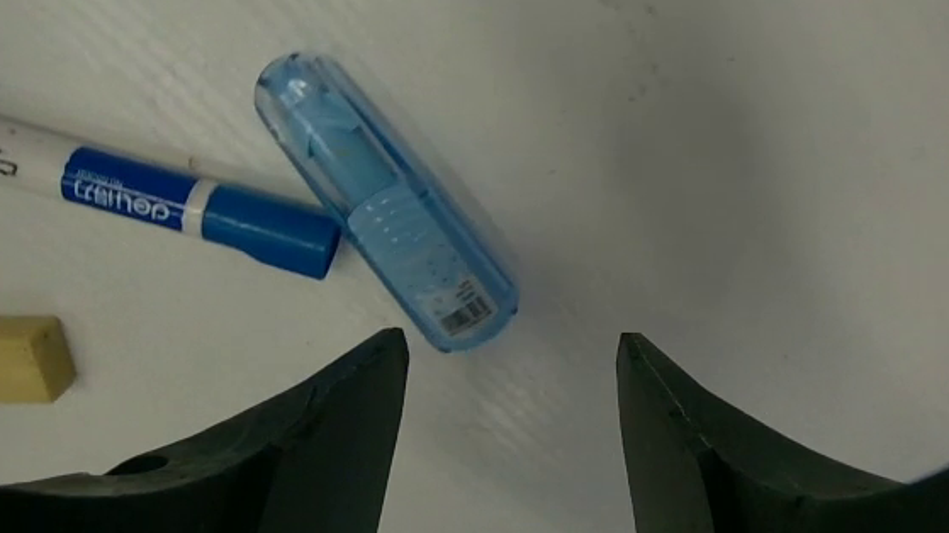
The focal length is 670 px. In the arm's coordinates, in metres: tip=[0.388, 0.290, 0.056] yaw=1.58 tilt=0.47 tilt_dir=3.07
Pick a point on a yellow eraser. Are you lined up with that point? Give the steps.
Yellow eraser: pixel (22, 357)
Going straight down, the gripper lands at: (509, 293)
Error right in the picture ≈ -0.131 m
Error up in the picture ≈ -0.017 m
Picture right, in the arm's axes = (cos(yaw), sin(yaw)) = (cos(1.58), sin(1.58)) = (-0.009, 1.000)
Picture up, in the arm's axes = (-sin(yaw), cos(yaw)) = (-1.000, -0.009)
Move = error right * picture right + error up * picture up = -0.131 * (-0.009, 1.000) + (-0.017) * (-1.000, -0.009) = (0.018, -0.131) m
New position = tip + move = (0.388, 0.290) + (0.018, -0.131) = (0.406, 0.159) m
Length of the move = sqrt(0.018^2 + (-0.131)^2) = 0.132 m
Lined up (within 0.02 m)? 0.132 >= 0.02, so no
